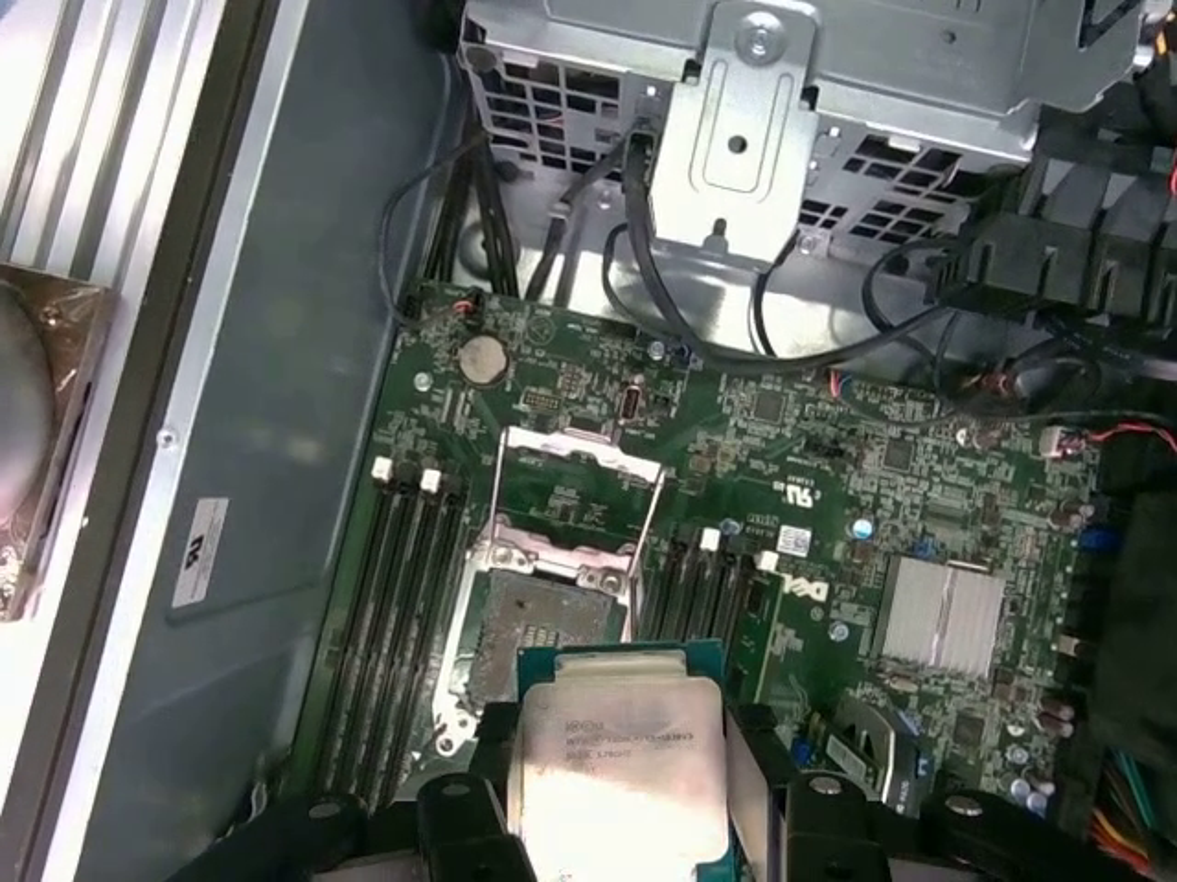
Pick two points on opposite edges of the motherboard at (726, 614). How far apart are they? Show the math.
True size ≈ 30.1 cm
Edges: (347, 529), (1050, 687)
Apparent size = √((1050 - 347)² + (687 - 529)²) = 721 px
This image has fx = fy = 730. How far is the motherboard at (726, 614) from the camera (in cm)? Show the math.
Distance from the camera = focal length · true size / apparent size = 730 · 30.1 / 721 = 30.5 cm
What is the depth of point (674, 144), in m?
0.234
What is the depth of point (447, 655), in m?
0.302
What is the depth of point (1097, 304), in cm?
23.6
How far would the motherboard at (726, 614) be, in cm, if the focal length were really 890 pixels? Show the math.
Distance from the camera = focal length · true size / apparent size = 890 · 30.1 / 721 = 37.2 cm
